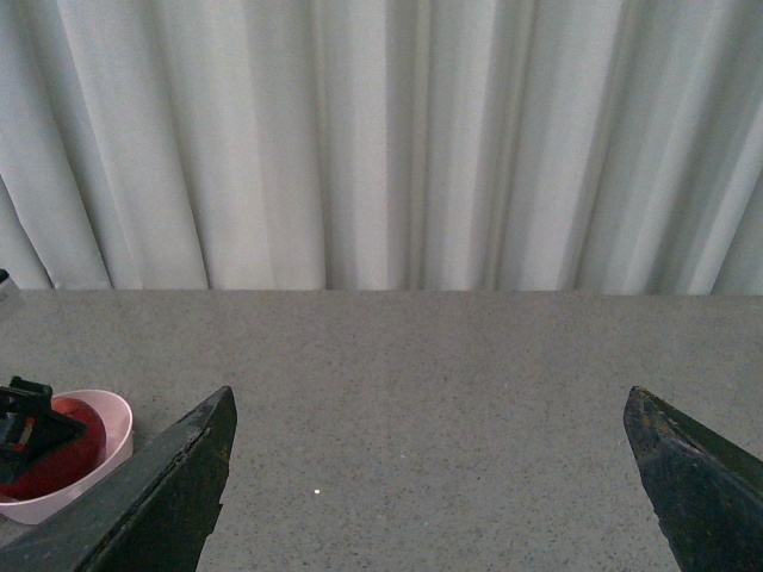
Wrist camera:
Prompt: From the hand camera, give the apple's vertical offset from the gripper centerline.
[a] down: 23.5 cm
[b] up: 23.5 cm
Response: a

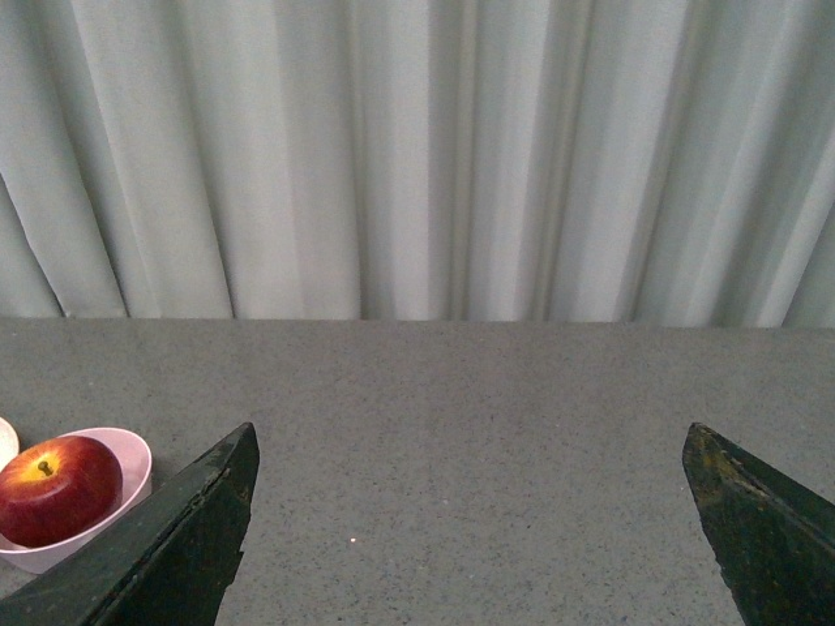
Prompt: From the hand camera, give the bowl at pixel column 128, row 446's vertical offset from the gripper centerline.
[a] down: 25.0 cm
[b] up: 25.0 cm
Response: a

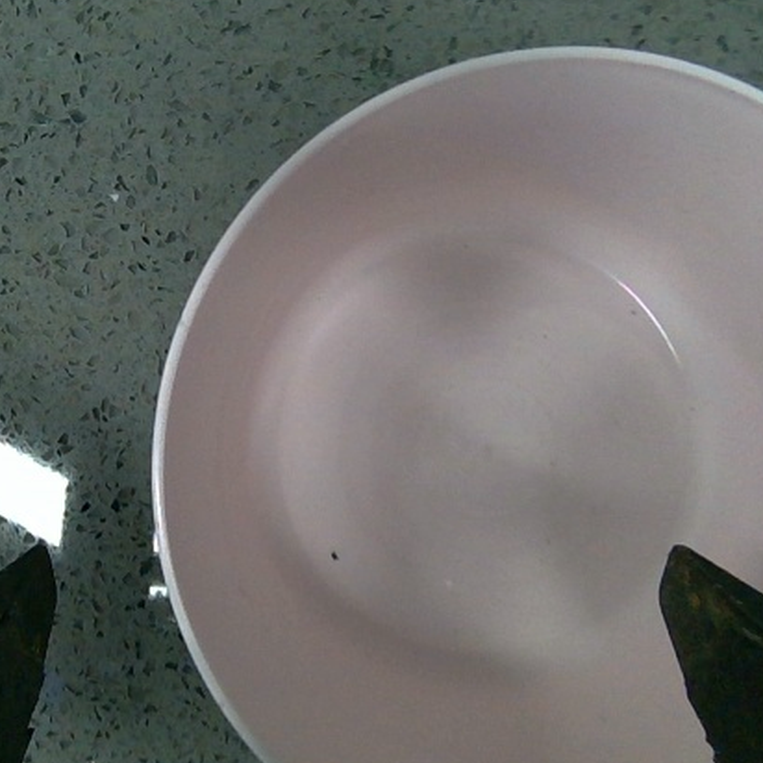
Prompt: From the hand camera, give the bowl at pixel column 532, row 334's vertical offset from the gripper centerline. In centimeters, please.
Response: up: 0.9 cm

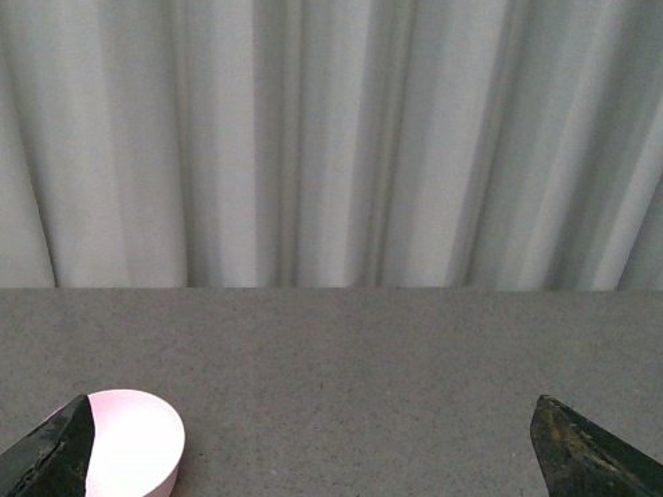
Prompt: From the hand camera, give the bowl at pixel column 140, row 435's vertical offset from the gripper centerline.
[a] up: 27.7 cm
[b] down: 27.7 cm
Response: b

